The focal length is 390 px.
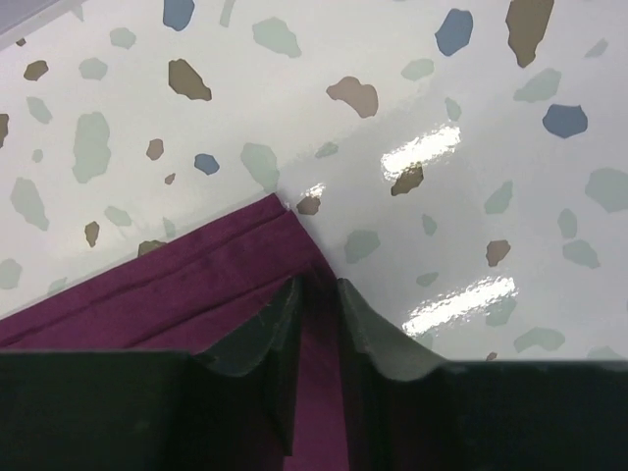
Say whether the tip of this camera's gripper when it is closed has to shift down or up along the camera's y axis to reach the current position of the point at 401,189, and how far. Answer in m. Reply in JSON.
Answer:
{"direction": "up", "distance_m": 0.038}

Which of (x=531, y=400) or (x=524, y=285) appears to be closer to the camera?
(x=531, y=400)

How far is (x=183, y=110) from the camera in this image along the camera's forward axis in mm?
147

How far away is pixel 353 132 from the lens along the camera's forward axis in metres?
0.145

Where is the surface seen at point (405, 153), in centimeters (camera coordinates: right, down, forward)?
(3.2, -3.3, 14.5)

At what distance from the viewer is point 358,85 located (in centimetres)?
14.2

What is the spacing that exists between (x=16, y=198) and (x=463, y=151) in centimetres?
17.8

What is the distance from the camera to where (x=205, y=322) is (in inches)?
6.09

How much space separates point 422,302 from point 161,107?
4.99 inches

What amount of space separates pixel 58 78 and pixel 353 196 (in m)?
0.123

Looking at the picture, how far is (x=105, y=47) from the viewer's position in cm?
14.4

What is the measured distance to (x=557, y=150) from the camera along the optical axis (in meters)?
0.141

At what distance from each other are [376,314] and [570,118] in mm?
106

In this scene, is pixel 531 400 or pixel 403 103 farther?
pixel 403 103

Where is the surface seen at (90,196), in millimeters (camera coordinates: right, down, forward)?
(-93, -18, 153)

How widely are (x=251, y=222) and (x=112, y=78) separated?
76mm

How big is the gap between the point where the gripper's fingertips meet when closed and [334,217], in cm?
2.8

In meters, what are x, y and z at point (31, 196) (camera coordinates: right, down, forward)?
(-0.118, -0.018, 0.155)

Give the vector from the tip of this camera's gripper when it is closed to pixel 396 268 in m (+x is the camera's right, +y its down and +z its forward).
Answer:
(0.031, -0.007, 0.002)

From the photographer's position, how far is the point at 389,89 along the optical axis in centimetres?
14.2

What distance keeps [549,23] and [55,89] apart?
185 millimetres

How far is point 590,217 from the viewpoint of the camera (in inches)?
5.68

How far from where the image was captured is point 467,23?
0.137 metres

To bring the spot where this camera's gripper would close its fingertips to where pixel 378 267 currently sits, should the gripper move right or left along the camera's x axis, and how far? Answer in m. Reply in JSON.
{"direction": "right", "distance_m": 0.024}
